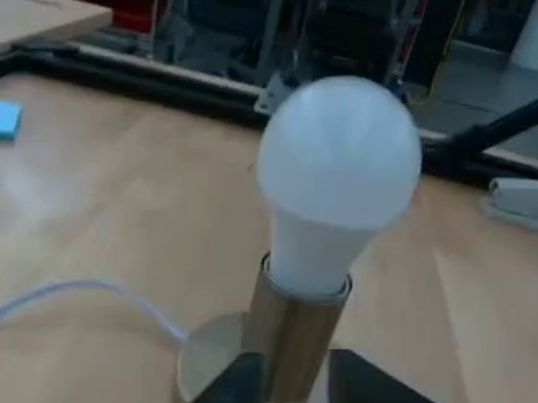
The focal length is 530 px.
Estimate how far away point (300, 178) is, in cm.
17.5
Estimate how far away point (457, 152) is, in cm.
57.9
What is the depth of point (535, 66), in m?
4.922
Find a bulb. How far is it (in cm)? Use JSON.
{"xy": [341, 154], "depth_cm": 17.1}
